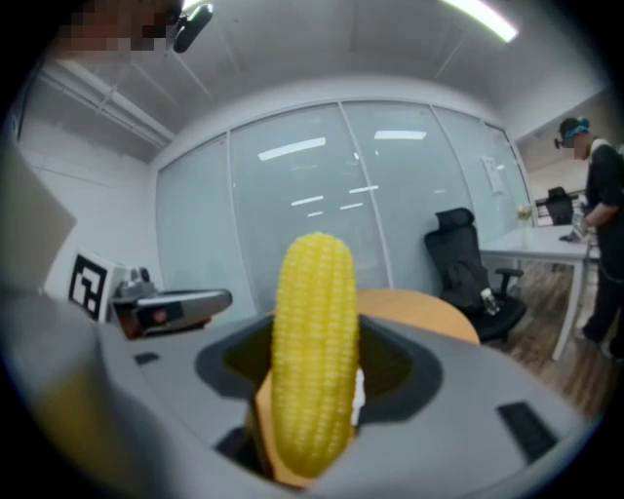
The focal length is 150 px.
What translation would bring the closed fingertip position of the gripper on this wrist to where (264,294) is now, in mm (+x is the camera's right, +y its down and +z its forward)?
(-389, 337, 978)

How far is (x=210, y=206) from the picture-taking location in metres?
1.109

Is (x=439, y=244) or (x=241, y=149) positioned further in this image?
(x=241, y=149)

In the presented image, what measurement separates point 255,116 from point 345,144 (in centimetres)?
90.0

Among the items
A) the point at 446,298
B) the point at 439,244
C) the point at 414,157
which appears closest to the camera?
the point at 446,298

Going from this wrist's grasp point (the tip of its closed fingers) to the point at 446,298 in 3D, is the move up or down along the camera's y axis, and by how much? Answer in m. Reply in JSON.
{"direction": "down", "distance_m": 0.302}

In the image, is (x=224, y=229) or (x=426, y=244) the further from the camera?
(x=224, y=229)

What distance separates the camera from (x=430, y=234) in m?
0.935

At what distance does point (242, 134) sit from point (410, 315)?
1.794 m

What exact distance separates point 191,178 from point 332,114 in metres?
1.468

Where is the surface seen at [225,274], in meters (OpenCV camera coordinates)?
(-0.751, 0.245, 1.108)

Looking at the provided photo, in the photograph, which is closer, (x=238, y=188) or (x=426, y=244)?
(x=426, y=244)

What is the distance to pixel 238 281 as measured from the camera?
1.101m

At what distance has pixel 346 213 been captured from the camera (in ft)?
3.411

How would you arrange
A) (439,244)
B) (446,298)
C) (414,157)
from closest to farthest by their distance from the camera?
1. (446,298)
2. (439,244)
3. (414,157)

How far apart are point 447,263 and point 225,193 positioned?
181.9 centimetres

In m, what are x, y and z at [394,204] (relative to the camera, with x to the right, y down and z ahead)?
(0.600, -0.311, 1.011)

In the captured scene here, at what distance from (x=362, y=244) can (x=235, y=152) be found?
52.77 inches

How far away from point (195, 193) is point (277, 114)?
1061 mm

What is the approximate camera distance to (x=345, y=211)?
1.040 meters

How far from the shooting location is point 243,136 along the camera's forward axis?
3.564 feet

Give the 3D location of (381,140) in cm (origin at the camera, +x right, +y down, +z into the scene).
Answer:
(55.6, -87.4, 101.2)

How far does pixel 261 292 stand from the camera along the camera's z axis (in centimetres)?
108.6

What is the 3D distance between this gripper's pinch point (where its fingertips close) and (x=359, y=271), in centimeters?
99.7

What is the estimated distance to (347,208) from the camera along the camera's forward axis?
1039 millimetres

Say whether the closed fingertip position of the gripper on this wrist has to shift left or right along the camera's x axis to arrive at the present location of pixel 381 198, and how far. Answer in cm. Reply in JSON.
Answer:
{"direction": "right", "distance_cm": 50.5}

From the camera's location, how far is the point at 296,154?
1.058m
